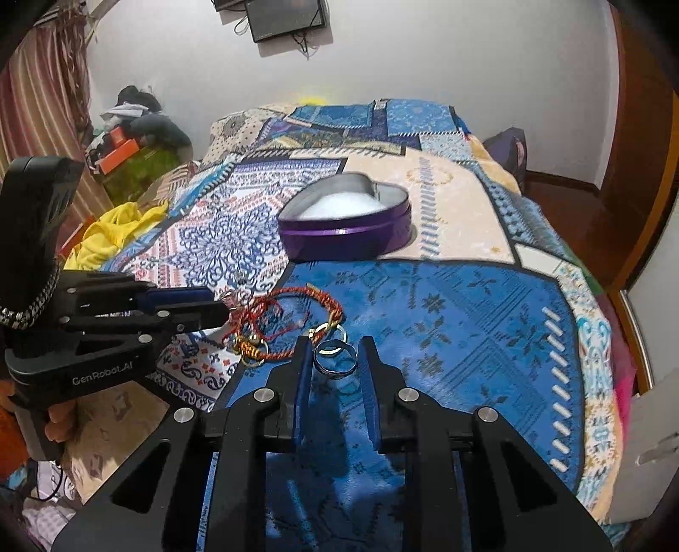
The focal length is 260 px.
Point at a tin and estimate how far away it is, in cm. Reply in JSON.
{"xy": [344, 242], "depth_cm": 17.8}
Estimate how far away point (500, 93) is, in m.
0.946
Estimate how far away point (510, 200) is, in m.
0.219
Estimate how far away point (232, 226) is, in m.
0.270
